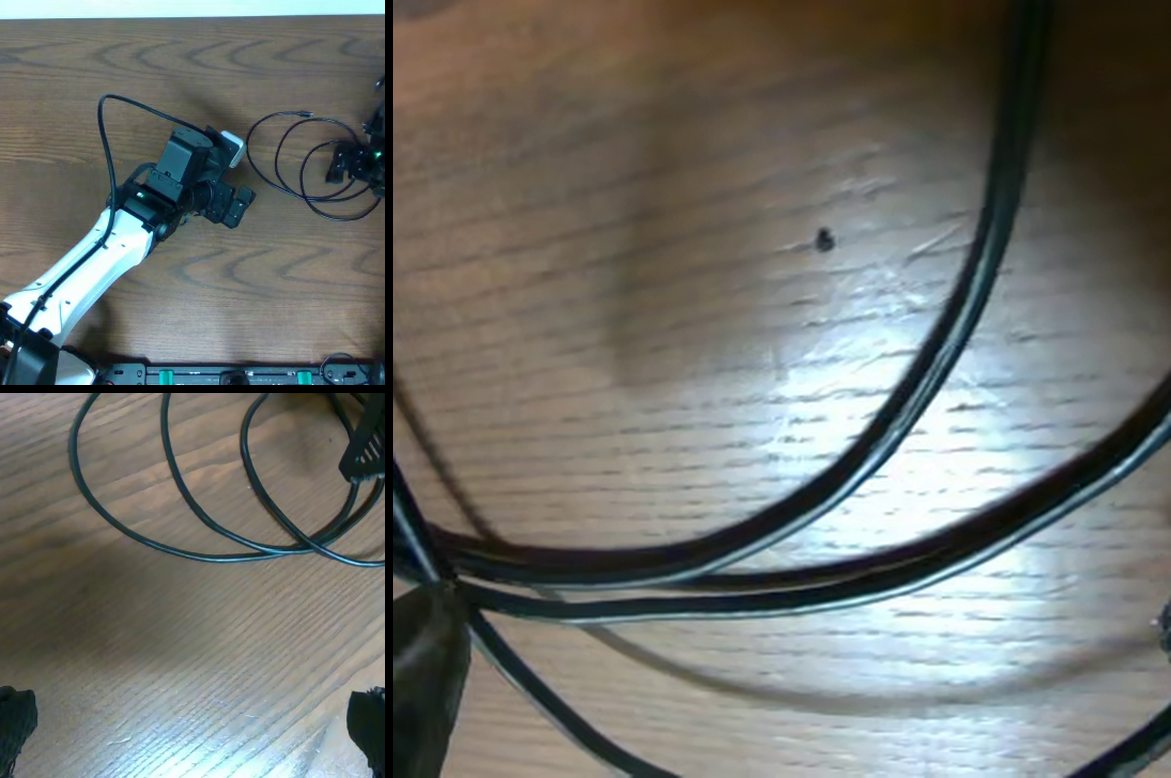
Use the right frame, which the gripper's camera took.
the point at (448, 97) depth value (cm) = 10.5
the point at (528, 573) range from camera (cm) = 15.1
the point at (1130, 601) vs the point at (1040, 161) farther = point at (1130, 601)
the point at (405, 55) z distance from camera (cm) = 10.3
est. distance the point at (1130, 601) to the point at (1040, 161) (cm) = 7.4
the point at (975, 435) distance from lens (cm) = 10.7
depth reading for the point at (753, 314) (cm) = 10.8
